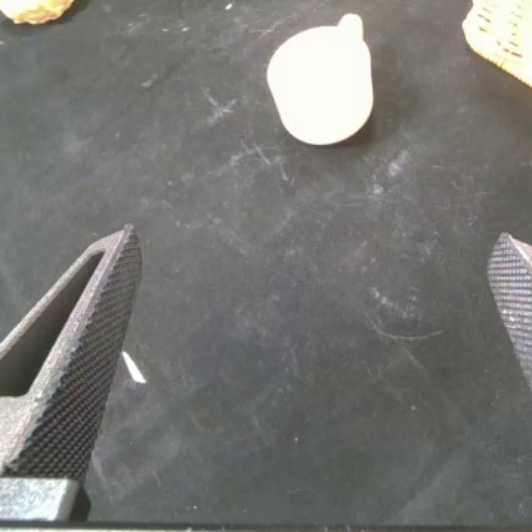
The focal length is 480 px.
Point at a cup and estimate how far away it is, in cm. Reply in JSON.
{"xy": [324, 89], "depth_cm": 25.1}
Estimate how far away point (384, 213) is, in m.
0.257
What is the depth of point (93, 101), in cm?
34.3
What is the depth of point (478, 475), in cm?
20.3
